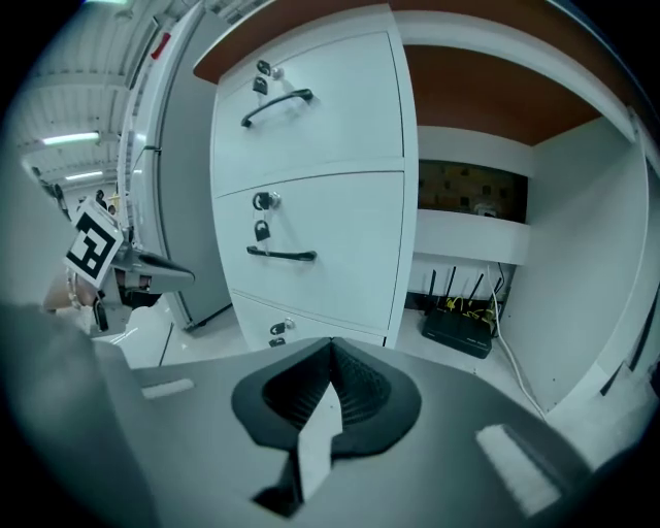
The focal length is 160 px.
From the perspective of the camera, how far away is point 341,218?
0.516 feet

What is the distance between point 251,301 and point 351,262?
0.211m

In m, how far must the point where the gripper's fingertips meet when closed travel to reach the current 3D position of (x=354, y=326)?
0.100

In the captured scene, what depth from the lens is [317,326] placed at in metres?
0.219

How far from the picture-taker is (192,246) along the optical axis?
1.498ft

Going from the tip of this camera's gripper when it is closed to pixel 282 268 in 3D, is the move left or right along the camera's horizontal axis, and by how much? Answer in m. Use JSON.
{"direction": "left", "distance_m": 0.063}

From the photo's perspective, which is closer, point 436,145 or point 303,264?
point 303,264

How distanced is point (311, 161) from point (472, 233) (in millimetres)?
554

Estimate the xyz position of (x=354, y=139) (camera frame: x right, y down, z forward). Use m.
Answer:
(0.021, -0.119, 0.128)

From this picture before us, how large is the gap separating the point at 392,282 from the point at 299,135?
0.193 meters

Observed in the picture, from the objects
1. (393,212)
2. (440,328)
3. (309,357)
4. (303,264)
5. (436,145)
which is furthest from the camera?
(440,328)

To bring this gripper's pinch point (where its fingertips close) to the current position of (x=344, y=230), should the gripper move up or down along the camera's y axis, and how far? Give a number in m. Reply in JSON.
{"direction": "up", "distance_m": 0.085}

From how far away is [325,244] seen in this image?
17.3cm

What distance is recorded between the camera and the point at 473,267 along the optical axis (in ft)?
1.641

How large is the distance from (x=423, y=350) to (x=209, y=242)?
87.3cm

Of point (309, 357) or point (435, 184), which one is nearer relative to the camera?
point (309, 357)

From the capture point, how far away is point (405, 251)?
0.143 metres

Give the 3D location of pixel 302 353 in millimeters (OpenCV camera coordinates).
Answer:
(-17, 53, 81)

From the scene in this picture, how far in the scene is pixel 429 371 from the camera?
0.057 metres

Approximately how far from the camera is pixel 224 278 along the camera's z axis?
0.606 metres

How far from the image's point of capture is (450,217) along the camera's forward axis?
429 mm

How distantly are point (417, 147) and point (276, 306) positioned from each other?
27.4 centimetres

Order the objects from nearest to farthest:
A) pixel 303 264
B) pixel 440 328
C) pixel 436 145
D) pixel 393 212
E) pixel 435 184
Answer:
pixel 393 212 → pixel 303 264 → pixel 436 145 → pixel 440 328 → pixel 435 184

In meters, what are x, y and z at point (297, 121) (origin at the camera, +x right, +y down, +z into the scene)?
(-0.040, -0.161, 0.141)

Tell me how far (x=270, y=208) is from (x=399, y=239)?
158 mm

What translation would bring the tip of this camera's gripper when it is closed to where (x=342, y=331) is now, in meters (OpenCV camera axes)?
(0.022, 0.044, 0.097)

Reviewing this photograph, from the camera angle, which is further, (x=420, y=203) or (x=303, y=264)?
(x=420, y=203)
